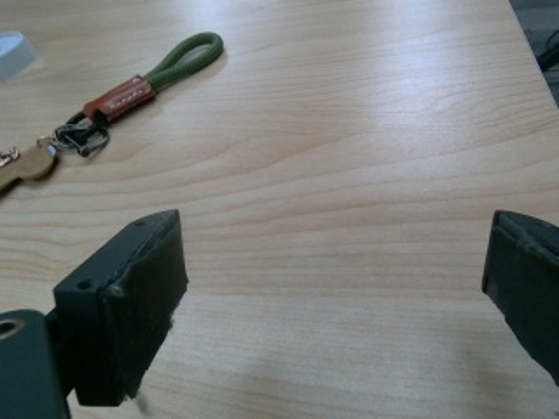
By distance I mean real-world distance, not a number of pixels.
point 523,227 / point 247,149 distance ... 13.4 cm.
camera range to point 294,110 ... 20.0 cm.
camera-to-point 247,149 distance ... 18.8 cm.
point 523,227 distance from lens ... 7.8 cm.
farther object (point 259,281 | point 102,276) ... Point 259,281.
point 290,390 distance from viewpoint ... 11.3 cm.
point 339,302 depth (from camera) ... 12.6 cm.
